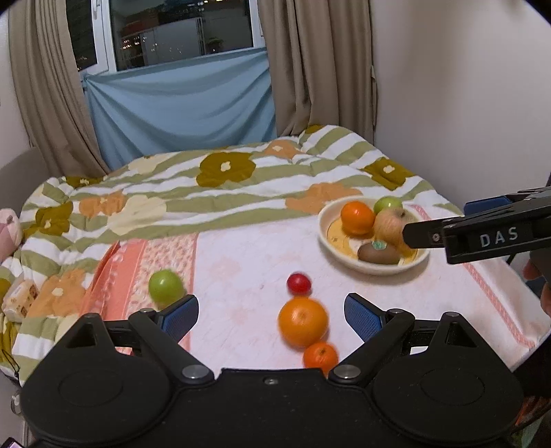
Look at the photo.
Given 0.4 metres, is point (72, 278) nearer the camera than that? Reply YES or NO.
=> NO
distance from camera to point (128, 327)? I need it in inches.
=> 3.5 inches
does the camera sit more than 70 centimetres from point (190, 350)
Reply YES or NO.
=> NO
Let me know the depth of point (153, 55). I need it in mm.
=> 1127 millimetres
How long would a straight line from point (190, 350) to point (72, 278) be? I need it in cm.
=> 68.1 centimetres
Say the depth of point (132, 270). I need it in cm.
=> 40.9 centimetres
